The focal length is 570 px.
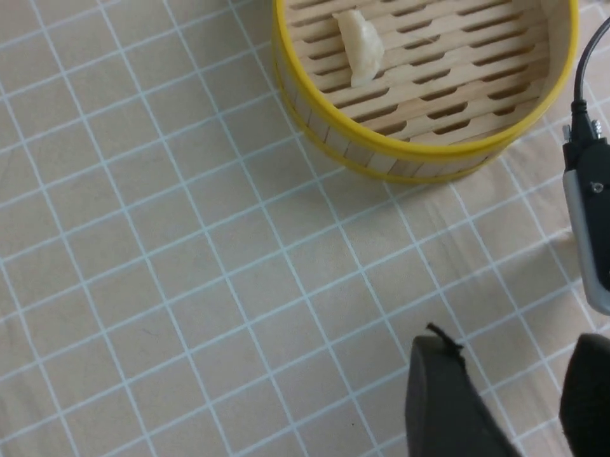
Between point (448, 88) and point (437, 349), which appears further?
point (448, 88)

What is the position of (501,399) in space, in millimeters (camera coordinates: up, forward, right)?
(-128, 434, 146)

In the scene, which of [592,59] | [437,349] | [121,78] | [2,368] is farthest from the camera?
[592,59]

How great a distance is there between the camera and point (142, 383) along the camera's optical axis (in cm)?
40.6

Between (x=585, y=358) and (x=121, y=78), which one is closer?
(x=585, y=358)

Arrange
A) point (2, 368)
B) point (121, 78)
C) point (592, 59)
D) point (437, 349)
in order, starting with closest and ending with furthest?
1. point (437, 349)
2. point (2, 368)
3. point (121, 78)
4. point (592, 59)

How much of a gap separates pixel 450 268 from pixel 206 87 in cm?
24.2

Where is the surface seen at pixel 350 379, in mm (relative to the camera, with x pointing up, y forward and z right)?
(-112, 424, 33)

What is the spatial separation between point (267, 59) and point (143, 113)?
0.362ft

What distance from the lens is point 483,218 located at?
46.7cm

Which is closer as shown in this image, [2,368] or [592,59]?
[2,368]

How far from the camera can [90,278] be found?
0.42 metres

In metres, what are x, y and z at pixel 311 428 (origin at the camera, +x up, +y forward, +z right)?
(-0.144, 0.412, 0.005)

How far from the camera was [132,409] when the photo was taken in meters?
0.40

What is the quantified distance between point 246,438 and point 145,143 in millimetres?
235

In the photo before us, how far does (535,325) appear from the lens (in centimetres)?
45.0

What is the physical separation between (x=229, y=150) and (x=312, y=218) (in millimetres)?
85

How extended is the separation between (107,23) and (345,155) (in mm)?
222

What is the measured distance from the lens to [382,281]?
0.44m

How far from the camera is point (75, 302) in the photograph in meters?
0.41

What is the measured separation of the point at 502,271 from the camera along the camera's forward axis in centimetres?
45.8

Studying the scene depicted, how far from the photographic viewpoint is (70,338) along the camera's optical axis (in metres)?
0.41

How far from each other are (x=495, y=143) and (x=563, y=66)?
0.08 m
